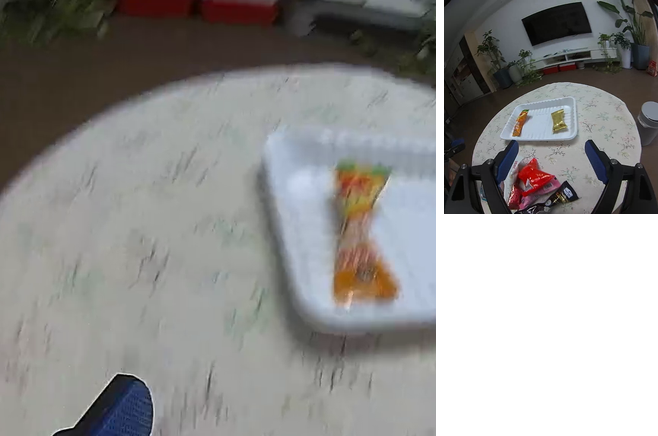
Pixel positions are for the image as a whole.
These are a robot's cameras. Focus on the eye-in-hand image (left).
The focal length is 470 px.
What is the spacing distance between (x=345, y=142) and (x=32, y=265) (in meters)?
0.328

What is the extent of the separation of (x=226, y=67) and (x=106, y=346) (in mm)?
1731

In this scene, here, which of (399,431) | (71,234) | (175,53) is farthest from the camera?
(175,53)

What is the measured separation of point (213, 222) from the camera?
16.28 inches

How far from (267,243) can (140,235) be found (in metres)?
0.109

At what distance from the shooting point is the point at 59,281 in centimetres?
35.1

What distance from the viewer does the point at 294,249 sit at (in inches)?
13.42

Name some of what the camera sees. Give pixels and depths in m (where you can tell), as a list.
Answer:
- orange snack stick (359,239): 0.360 m
- white tray (292,209)

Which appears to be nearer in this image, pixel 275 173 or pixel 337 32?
pixel 275 173

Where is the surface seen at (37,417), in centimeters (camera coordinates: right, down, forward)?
(-12.2, 12.1, 26.6)

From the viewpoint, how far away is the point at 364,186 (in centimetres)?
40.5

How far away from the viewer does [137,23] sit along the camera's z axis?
89.97 inches

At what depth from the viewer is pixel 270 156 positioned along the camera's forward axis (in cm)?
43.2

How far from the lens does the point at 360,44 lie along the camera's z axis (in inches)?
88.08

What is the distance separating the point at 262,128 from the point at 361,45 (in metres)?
1.983

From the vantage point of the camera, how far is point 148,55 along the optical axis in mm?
1966

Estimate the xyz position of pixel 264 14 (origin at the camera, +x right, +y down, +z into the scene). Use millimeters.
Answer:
(193, -1064, 2291)

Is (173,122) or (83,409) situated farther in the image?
(173,122)
